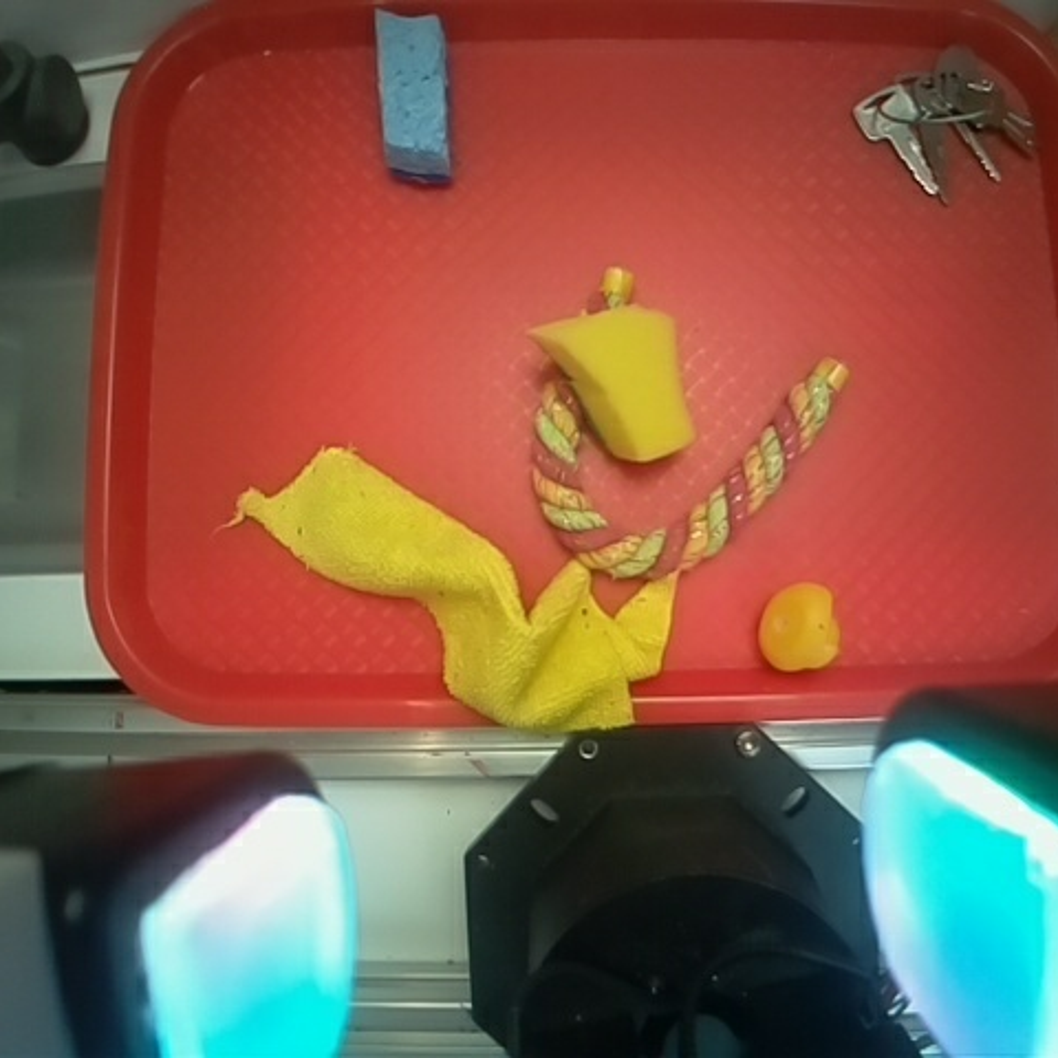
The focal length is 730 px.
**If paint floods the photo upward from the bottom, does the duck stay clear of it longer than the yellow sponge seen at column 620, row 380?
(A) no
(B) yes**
(A) no

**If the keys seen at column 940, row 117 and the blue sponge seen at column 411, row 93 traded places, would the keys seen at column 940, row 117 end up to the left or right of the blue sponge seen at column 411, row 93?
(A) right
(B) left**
(B) left

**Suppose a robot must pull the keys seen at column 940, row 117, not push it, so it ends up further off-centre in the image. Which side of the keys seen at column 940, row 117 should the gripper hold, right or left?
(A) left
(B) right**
(B) right

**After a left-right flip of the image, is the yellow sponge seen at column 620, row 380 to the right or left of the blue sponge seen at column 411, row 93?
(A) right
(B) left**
(B) left

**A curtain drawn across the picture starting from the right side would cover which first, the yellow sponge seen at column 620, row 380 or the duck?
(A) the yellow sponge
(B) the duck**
(B) the duck

